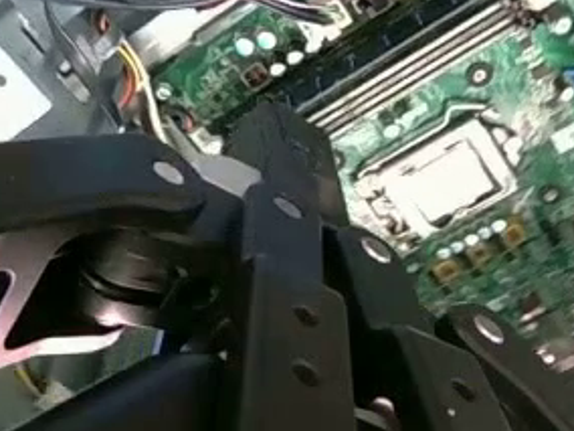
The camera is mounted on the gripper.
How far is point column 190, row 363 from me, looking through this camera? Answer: 9cm.
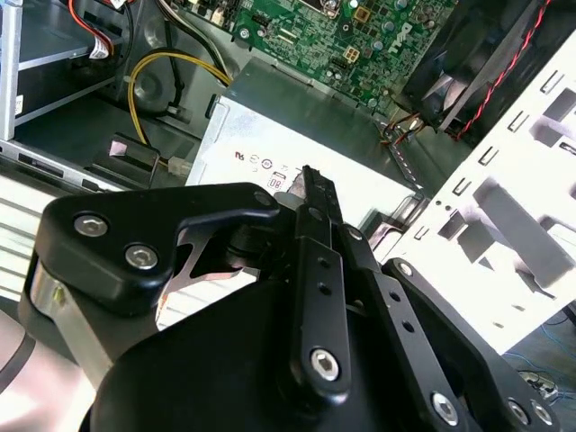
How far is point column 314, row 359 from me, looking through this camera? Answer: 6cm.
